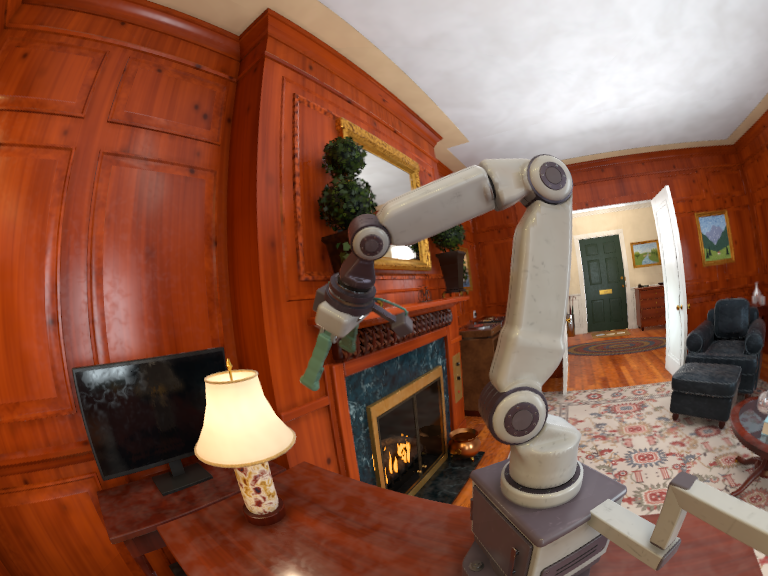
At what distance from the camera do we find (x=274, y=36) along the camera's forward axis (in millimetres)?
1086

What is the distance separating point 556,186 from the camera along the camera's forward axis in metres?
0.322

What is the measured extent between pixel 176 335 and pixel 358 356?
0.787 metres

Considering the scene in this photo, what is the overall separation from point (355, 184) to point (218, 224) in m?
0.596

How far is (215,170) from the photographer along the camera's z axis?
1.113 m

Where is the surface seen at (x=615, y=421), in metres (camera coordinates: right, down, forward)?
(1.968, 1.135, 1.922)

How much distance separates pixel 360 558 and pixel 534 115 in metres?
2.985

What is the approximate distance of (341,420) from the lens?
1214 millimetres

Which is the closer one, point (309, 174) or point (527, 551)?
point (527, 551)

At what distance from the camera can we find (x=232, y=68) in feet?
3.818

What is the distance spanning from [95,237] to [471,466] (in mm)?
2432

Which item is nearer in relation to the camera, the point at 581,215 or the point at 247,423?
the point at 247,423

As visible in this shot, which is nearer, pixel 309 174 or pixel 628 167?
pixel 309 174

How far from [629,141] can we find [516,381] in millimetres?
3754

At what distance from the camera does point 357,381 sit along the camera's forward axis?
1372 millimetres

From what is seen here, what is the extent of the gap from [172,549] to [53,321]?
0.753 meters

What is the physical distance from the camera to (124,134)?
76.2 cm

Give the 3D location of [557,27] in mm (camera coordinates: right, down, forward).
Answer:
(1000, -1502, 1115)

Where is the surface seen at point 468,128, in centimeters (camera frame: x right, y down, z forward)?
(75.7, -143.0, 243.3)

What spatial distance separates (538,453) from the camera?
1.015 feet

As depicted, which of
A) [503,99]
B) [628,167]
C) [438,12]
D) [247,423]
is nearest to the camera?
[247,423]

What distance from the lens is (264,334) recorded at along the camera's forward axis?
3.339ft

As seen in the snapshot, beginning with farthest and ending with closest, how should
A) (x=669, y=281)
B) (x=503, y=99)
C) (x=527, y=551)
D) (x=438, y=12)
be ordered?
(x=669, y=281)
(x=503, y=99)
(x=438, y=12)
(x=527, y=551)
